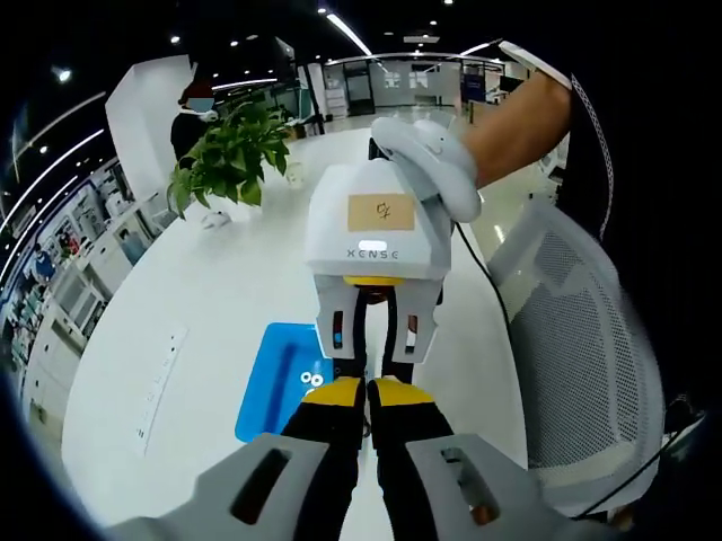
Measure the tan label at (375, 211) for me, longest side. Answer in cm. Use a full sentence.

At full length, the tan label at (375, 211) measures close to 2.6 cm.

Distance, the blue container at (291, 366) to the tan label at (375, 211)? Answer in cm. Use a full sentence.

The blue container at (291, 366) and the tan label at (375, 211) sit about 29.0 cm from each other.

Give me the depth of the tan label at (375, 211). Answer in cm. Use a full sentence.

The scene depth at the tan label at (375, 211) is 8.9 cm.

